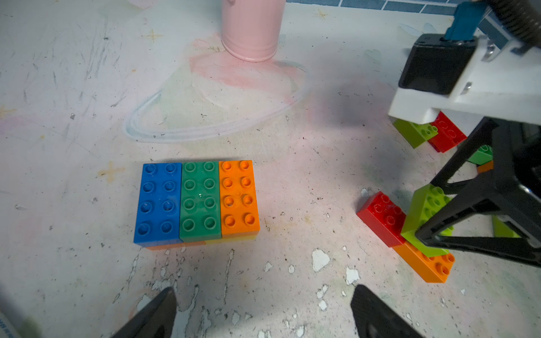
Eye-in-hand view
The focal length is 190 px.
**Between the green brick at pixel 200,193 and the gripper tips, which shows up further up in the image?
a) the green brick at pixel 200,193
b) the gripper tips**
a) the green brick at pixel 200,193

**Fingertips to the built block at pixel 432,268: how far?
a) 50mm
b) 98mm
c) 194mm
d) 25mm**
c) 194mm

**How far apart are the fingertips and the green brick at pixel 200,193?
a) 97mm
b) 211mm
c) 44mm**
a) 97mm

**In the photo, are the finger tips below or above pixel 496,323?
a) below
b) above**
b) above

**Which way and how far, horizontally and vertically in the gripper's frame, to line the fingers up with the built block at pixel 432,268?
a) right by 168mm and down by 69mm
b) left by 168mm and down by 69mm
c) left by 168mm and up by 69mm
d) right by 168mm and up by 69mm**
a) right by 168mm and down by 69mm

